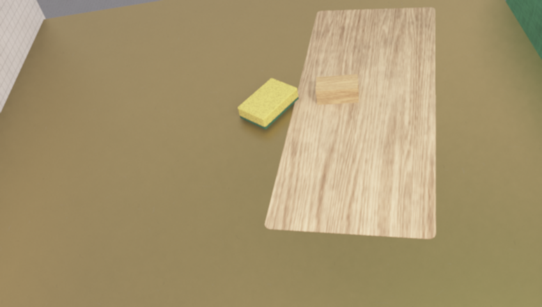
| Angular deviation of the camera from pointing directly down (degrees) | 46 |
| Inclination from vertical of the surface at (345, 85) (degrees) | 90 |
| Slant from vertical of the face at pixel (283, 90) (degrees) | 90 |
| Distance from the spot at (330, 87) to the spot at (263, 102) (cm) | 13.3 |
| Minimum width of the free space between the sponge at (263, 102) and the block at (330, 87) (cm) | 3.9 |
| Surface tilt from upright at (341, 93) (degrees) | 0 |
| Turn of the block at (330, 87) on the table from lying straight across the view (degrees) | 5 |
